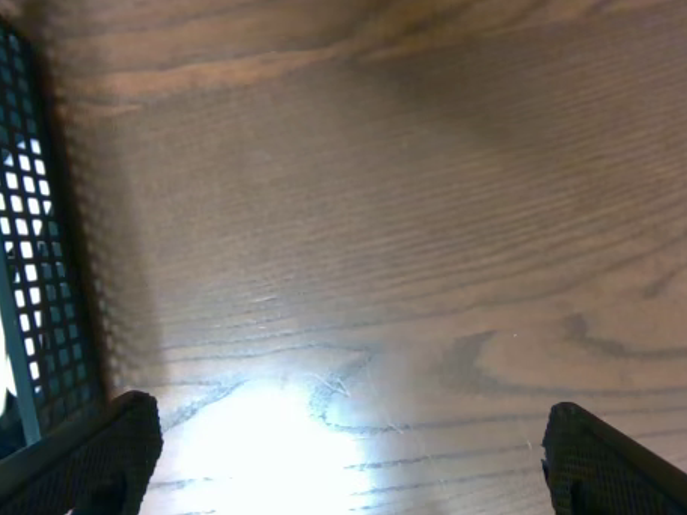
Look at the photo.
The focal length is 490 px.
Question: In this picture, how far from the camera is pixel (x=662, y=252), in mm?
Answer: 300 mm

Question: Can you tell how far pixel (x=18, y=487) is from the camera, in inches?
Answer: 2.4 in

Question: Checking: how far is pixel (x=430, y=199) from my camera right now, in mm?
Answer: 303 mm

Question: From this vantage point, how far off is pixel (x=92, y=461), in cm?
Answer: 7.3 cm

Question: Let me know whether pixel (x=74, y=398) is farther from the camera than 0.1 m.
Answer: yep

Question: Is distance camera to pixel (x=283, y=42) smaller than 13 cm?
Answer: nope

